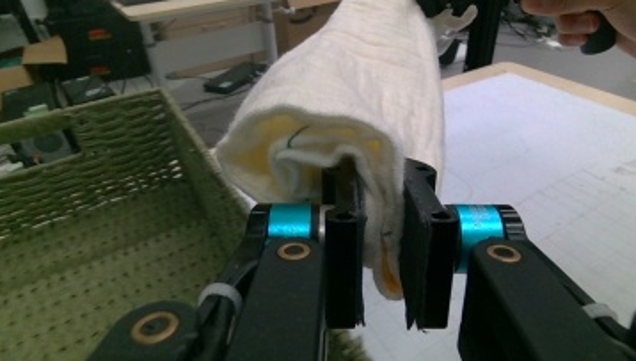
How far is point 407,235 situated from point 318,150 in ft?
0.11

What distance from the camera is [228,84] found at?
230.1 centimetres

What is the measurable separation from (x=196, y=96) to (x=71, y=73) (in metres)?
0.84

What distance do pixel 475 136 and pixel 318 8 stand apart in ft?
6.92

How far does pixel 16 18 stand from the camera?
2.33 metres

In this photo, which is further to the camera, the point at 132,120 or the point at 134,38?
the point at 134,38

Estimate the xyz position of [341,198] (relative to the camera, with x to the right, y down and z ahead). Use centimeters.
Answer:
(0.6, 0.4, 9.0)

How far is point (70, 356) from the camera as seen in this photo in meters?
0.29

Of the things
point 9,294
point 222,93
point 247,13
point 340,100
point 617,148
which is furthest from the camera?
point 222,93

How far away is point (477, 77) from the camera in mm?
702

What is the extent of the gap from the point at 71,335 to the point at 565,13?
442mm

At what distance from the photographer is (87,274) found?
35.6 centimetres

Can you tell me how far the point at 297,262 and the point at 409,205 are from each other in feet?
0.11

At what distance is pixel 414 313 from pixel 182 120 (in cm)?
30.5

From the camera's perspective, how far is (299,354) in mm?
49

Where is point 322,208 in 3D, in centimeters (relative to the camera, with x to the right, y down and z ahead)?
(0.1, 0.6, 8.6)

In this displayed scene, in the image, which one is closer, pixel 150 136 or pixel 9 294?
pixel 9 294

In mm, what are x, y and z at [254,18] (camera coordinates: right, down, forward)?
(-328, -846, 2015)

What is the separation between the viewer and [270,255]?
0.227 feet

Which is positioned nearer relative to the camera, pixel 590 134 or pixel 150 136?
pixel 150 136

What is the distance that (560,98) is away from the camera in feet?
1.98

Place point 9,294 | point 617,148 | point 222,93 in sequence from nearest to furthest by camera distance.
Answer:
point 9,294 → point 617,148 → point 222,93

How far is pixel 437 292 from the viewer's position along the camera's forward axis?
7.9 centimetres
